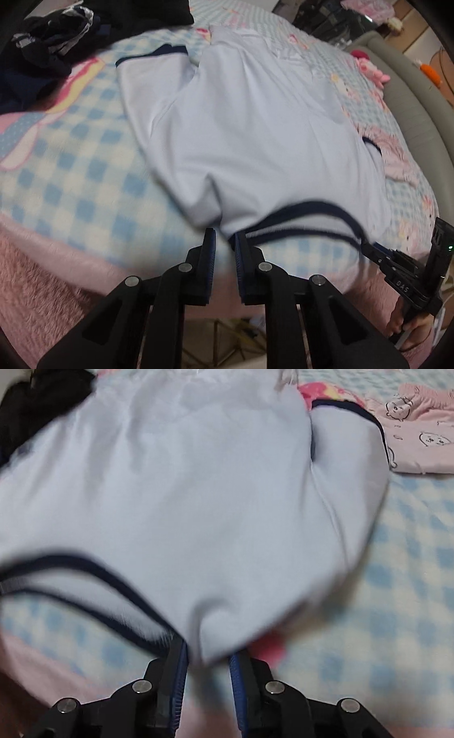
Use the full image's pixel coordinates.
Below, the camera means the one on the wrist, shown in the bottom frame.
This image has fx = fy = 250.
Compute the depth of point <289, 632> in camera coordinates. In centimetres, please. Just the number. 12.2
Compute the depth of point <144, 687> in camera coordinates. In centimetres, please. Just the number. 7.2
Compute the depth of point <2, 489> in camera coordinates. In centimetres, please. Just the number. 24.3
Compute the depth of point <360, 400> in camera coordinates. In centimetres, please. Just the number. 26.1
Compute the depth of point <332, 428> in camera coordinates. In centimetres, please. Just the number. 15.8
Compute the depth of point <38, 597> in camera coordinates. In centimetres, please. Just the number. 15.0
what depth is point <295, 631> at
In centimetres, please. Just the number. 12.2
